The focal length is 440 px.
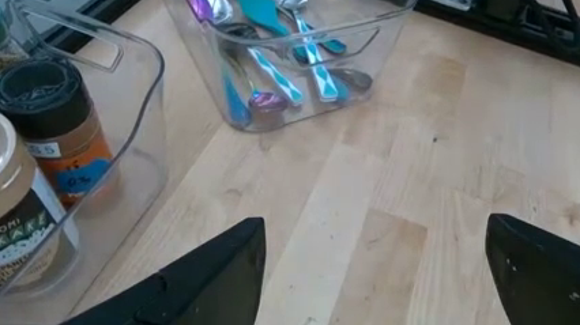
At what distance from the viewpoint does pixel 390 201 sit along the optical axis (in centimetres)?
34.4

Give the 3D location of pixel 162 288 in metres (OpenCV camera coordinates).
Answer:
(-0.020, 0.020, 0.071)

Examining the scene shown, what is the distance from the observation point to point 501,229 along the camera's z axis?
95 mm

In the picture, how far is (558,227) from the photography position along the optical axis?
338 millimetres

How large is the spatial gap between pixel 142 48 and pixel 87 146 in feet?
0.222

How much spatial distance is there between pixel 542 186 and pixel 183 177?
11.82 inches

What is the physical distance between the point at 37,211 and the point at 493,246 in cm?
22.3

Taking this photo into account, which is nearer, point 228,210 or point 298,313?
point 298,313

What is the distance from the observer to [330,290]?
29.9 cm

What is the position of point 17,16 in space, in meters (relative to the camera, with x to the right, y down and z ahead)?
(-0.171, -0.092, 0.291)

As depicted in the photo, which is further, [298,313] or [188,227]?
[188,227]

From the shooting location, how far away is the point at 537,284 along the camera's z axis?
0.081 m

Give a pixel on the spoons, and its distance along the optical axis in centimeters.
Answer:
(262, 19), 45.0 centimeters

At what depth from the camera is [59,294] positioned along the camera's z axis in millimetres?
286

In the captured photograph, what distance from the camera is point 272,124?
15.07 inches

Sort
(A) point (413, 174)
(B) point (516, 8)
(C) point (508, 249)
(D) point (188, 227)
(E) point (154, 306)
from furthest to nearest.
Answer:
(B) point (516, 8) → (A) point (413, 174) → (D) point (188, 227) → (C) point (508, 249) → (E) point (154, 306)

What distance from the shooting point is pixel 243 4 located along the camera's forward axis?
0.461m
